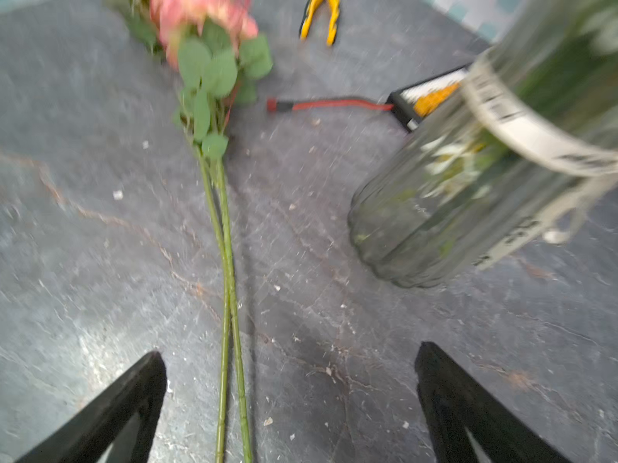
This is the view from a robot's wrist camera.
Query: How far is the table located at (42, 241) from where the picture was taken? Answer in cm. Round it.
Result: Around 21 cm
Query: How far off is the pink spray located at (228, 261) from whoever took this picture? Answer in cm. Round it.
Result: Around 22 cm
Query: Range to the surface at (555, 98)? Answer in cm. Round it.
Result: Around 10 cm
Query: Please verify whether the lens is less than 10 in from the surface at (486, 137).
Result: Yes
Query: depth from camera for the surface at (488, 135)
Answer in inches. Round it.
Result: Around 5 in
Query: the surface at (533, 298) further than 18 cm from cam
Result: Yes
